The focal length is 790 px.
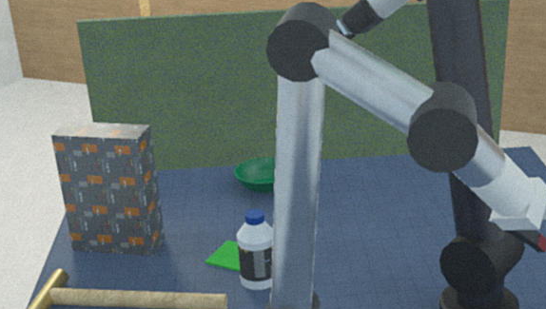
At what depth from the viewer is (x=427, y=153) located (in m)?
0.706

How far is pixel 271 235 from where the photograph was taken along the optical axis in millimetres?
1241

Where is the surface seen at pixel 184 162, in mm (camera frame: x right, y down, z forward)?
(-215, 19, 1944)

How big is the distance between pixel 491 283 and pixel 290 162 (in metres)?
0.395

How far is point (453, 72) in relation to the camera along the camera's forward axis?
3.273 feet

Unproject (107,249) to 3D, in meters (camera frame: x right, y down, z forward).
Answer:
(-0.284, 0.164, 1.388)

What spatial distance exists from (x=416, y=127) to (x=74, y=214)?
827 mm

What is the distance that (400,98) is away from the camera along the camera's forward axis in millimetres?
724

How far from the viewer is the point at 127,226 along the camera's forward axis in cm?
135.8

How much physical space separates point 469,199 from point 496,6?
89.3 centimetres

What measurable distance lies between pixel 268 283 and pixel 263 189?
0.301 metres

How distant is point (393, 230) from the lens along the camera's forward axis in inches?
55.20

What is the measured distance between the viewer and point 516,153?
1.660 metres

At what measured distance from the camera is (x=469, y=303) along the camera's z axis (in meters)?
1.115

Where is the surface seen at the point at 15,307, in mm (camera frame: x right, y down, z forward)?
(-890, 531, 2807)

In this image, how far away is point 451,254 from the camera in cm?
108.5

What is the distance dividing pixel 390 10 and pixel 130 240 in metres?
0.592

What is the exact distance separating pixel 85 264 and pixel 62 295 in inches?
4.79
